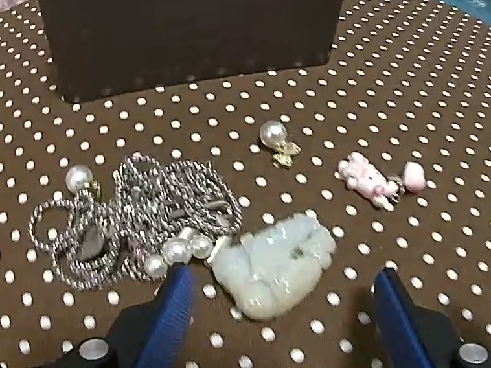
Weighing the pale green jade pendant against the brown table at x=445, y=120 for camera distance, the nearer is the pale green jade pendant.
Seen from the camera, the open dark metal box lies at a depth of sixteen centimetres.
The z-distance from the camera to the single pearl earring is sixteen centimetres.
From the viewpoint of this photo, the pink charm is sixteen centimetres away.
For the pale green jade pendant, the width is three centimetres.
